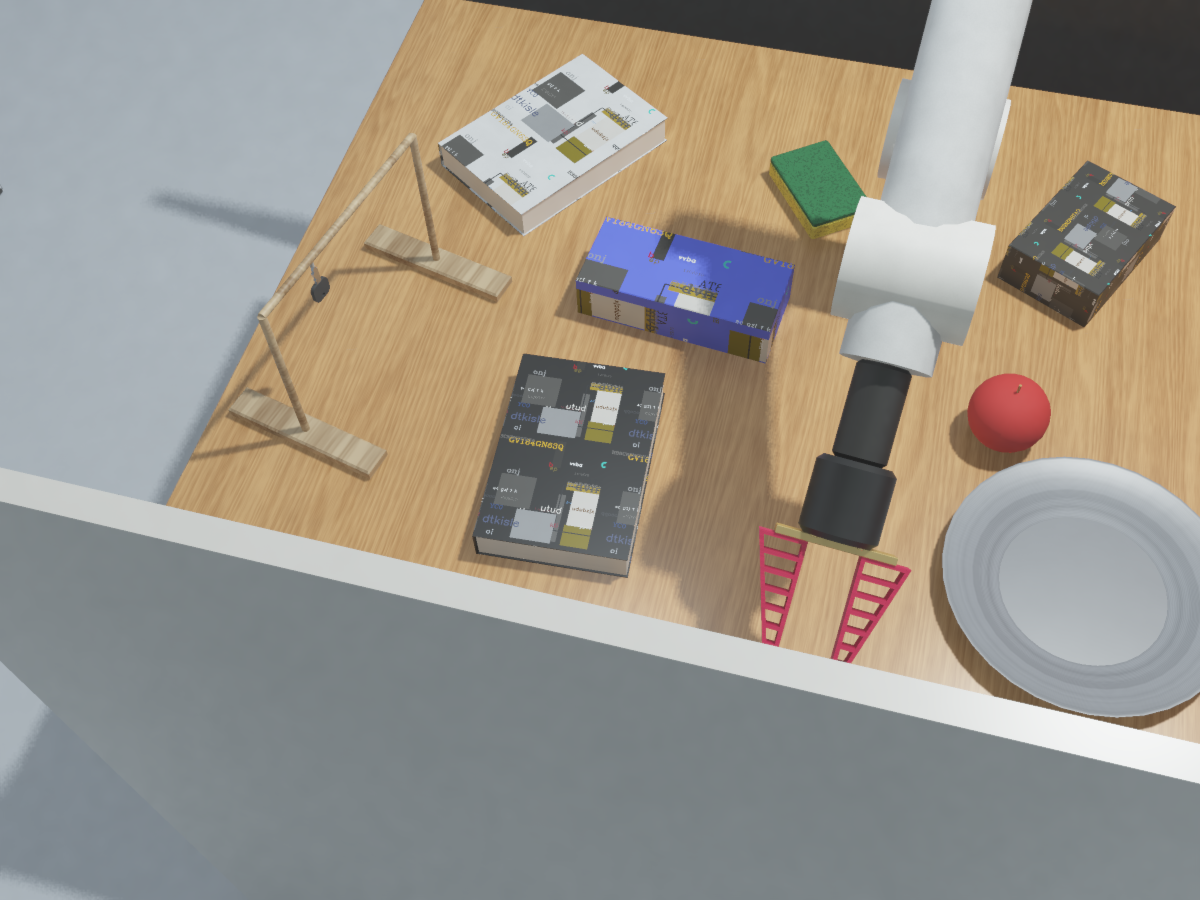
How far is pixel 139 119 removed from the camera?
2511 mm

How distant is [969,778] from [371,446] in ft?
2.233

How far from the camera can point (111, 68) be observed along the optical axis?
2.592 meters

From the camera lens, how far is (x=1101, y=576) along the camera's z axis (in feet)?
3.676

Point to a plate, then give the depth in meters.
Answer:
(1080, 585), 1.116 meters

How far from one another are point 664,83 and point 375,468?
58.6 cm

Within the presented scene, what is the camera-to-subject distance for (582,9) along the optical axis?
164.9 centimetres

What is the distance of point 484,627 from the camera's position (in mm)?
691

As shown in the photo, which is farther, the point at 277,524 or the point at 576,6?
the point at 576,6

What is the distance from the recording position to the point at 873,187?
137.8 cm

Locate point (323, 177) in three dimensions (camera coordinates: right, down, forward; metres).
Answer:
(-0.516, -0.509, 2.415)

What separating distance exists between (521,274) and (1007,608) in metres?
0.576

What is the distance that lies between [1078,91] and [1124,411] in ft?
1.733

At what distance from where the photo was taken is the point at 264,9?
8.782 feet

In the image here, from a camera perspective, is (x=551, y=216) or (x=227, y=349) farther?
(x=227, y=349)

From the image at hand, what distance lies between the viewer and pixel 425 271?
4.347ft

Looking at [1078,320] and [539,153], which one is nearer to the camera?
[1078,320]

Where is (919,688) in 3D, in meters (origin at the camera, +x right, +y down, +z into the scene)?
(0.160, 0.120, 0.649)
